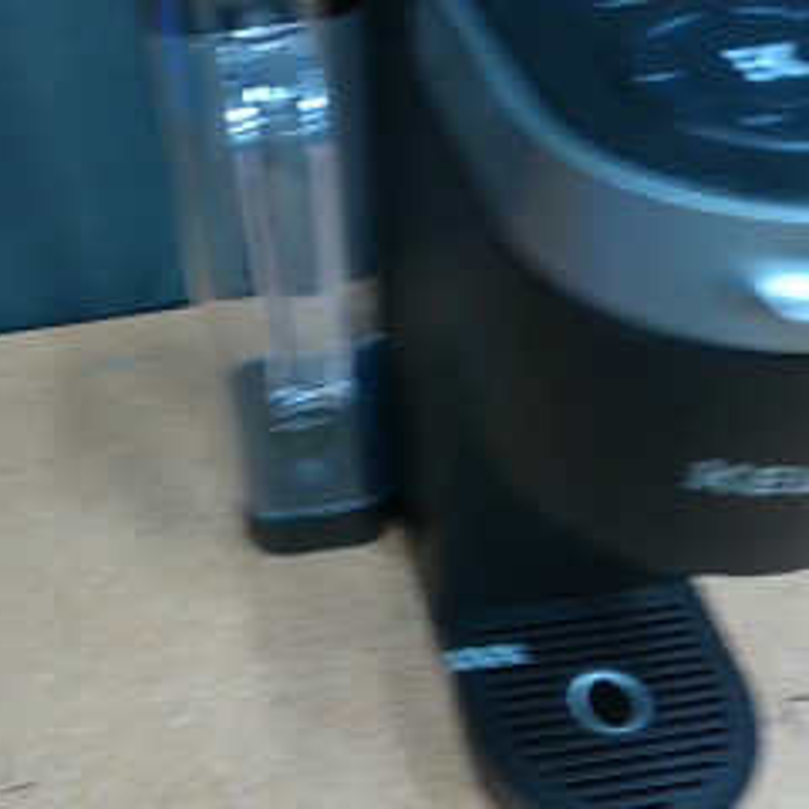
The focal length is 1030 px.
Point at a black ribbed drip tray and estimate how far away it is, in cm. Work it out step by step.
Position in the image: (605, 699)
Endpoints: (468, 728), (742, 688)
Apparent size = √((742 - 468)² + (728 - 688)²) = 277 px
Real size ≈ 11.3 cm
Distance = focal length · real size / apparent size = 1030 · 11.3 / 277 = 42.0 cm
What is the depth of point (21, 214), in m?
0.62
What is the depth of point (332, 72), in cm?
34.1
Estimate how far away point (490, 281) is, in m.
0.28
